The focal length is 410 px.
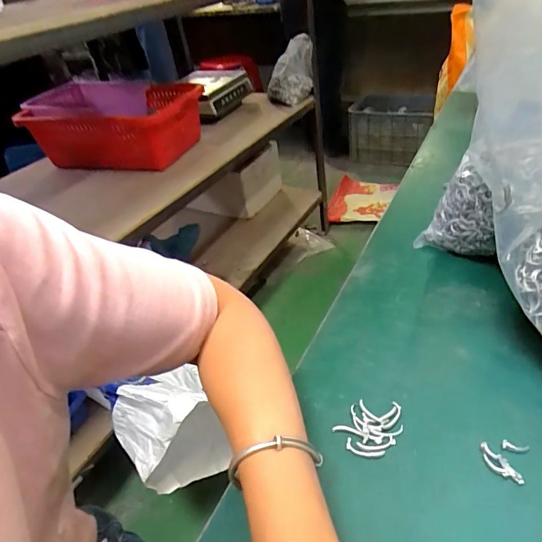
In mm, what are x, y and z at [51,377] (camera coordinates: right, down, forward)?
(-135, 67, 256)

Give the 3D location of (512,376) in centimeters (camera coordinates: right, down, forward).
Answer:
(21.5, 9.3, 34.4)

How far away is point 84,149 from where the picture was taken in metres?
1.25

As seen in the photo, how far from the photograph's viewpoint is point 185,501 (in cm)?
101.6

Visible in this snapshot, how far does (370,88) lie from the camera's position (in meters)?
2.66

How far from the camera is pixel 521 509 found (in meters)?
0.26

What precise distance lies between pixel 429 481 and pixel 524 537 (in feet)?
0.21

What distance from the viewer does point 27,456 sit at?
0.24m

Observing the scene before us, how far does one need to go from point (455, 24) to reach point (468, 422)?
54.33 inches

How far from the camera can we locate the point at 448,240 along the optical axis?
0.48 meters

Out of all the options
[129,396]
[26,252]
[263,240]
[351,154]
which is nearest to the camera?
[26,252]

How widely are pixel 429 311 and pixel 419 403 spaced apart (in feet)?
0.39

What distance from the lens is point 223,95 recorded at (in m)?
1.50

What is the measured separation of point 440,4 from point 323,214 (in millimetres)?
1146

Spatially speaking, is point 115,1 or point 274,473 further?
point 115,1

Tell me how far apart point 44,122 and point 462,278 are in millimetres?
1246

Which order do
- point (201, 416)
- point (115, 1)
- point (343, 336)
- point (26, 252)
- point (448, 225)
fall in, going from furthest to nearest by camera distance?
point (115, 1) > point (201, 416) > point (448, 225) > point (343, 336) > point (26, 252)

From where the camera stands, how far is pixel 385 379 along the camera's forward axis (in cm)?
35.6

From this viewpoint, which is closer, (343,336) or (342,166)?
(343,336)

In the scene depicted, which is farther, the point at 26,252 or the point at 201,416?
the point at 201,416

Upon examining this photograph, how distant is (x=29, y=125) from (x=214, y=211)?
2.320ft

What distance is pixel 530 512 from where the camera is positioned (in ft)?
0.83

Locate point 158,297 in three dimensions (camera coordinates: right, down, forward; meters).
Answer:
(-0.076, 0.019, 0.281)
